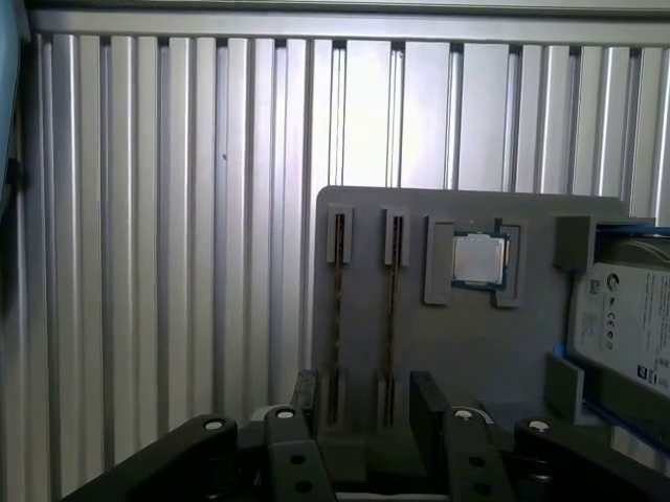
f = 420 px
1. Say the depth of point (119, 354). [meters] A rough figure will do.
The camera is 0.29 m from point (119, 354).
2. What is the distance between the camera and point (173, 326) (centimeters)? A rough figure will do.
The depth is 29 cm.
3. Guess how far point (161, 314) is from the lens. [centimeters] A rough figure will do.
Point (161, 314) sits about 29 cm away.
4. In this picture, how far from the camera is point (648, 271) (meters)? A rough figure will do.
Roughly 0.21 m.
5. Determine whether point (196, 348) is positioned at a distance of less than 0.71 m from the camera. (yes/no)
Yes
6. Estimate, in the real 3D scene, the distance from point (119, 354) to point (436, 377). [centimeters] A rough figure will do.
Roughly 22 cm.
